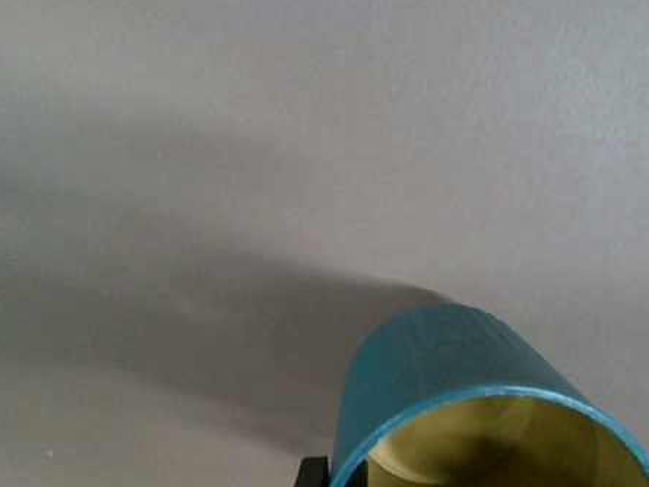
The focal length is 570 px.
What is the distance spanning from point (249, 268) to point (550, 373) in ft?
0.45

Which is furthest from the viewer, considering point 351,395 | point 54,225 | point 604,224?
point 54,225

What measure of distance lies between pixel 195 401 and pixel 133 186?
0.10m

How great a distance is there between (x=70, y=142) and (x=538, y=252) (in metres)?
0.20

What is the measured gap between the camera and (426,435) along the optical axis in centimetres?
21.1

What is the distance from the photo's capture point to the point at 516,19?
8.33 inches

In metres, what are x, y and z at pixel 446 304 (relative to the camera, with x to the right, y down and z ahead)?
(0.051, 0.026, 0.230)

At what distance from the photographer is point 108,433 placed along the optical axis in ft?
0.88

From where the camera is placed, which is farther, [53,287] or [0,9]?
[53,287]

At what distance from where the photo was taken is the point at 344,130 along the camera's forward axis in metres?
0.23

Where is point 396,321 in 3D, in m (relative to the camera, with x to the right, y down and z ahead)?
(0.029, 0.031, 0.221)

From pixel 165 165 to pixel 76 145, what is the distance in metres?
0.04

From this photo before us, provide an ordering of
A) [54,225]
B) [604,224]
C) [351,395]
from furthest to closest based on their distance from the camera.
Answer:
1. [54,225]
2. [604,224]
3. [351,395]

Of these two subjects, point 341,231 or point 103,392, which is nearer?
point 341,231

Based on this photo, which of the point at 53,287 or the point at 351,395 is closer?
the point at 351,395

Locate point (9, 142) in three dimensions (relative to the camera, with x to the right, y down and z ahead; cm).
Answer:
(-12.8, -4.1, 24.3)

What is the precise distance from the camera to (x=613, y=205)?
221 millimetres

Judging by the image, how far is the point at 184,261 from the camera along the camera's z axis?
245 mm

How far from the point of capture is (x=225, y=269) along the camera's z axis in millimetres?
244

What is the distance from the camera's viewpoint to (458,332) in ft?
0.59

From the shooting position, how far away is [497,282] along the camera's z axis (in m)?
0.23

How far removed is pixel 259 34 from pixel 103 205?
95 millimetres

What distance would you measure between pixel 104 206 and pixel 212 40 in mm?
82
